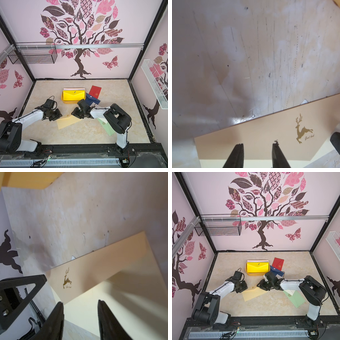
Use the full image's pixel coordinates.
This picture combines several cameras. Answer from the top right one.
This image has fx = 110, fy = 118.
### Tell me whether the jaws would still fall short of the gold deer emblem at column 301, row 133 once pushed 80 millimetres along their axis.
No.

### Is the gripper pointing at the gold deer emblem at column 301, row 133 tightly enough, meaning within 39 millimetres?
No.

